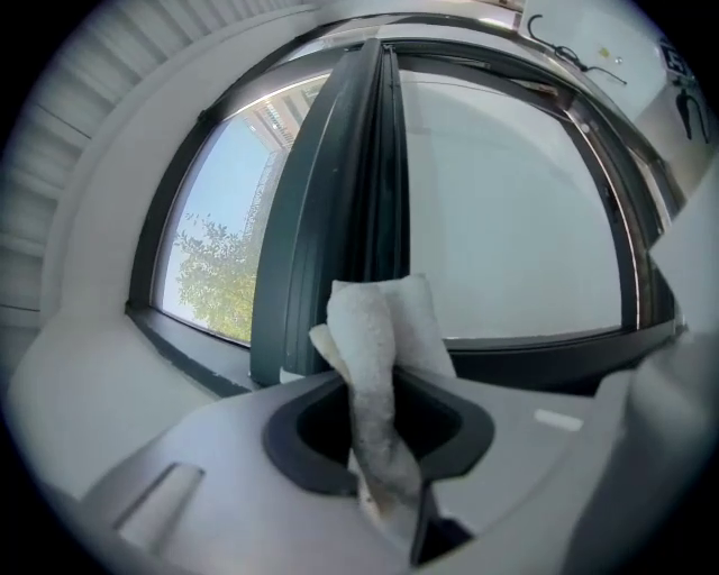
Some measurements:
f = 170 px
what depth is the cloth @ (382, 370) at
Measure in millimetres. About 89 millimetres from the camera.
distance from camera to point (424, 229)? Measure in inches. The depth is 8.7 inches.
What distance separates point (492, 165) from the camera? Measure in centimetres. It's about 24.2 centimetres away.
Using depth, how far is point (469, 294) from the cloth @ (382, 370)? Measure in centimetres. approx 17.9 centimetres
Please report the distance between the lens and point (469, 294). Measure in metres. It's 0.207 metres away.
